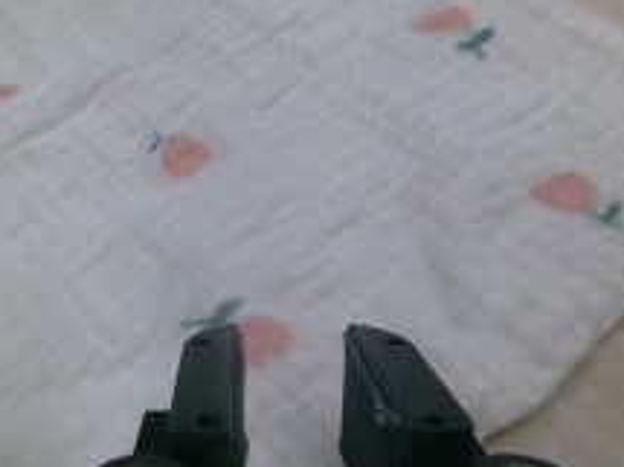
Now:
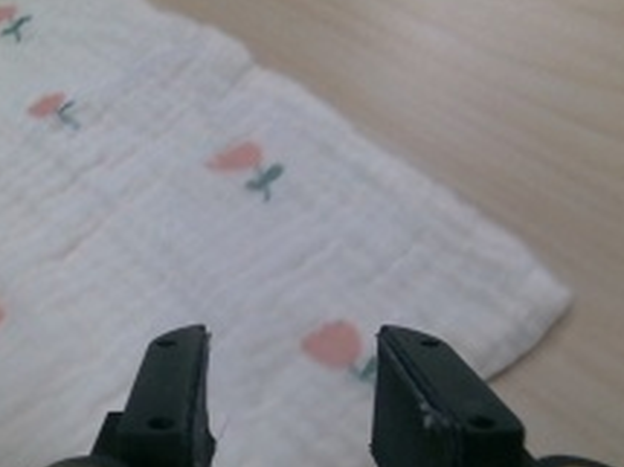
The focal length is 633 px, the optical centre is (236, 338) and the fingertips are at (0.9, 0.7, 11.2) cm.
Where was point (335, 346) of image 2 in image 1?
[567, 195]
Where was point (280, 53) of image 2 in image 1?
out of view
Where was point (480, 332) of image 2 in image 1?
out of view
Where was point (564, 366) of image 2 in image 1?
out of view
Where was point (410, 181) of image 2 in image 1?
out of view
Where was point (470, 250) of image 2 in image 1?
out of view
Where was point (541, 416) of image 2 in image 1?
out of view
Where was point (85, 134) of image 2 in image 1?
out of view
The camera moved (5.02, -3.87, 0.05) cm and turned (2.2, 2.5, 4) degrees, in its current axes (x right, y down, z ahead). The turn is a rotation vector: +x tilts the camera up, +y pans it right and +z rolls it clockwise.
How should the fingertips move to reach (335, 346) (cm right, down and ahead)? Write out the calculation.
Match in image 1: (567, 195)
Lens distortion: small
With the camera's turn undone = (567, 195) rotated by (-2.2, -2.5, -4) degrees = (520, 202)
Parallax in x = 520 - 335 = 185 px
Pixels from centre = 520 - 236 = 284 px
Depth = (focal length · move right - pixels from centre · move ahead) / parallax = (633 · 5.02 - 284 · 0.05) / 185 = (3177.66 - 14.2) / 185 = 3163.46 / 185 = 17.1 cm
Right of the camera = (x - centre x) · depth / focal length = (335 - 236) · 17.1 / 633 = 2.7 cm
Down from the camera = (y - centre y) · depth / focal length = (346 - 338) · 17.1 / 633 = 0.2 cm
From the fingertips = (right, down, depth) - fingertips = (2.7, 0.2, 17.1) - (0.9, 0.7, 11.2) = (1.8, -0.5, 5.9) cm
Between the fingers? no
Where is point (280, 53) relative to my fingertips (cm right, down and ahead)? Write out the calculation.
Match in image 1: out of view, so can't triangulate
Depth ≈ 23.3 cm
Right of the camera = (x - centre x) · depth / focal length = (280 - 236) · 23.3 / 633 = 1.6 cm
Down from the camera = (y - centre y) · depth / focal length = (53 - 338) · 23.3 / 633 = -10.5 cm
From the fingertips = (right, down, depth) - fingertips = (1.6, -10.5, 23.3) - (0.9, 0.7, 11.2) = (0.7, -11.2, 12.1) cm
Between the fingers? no
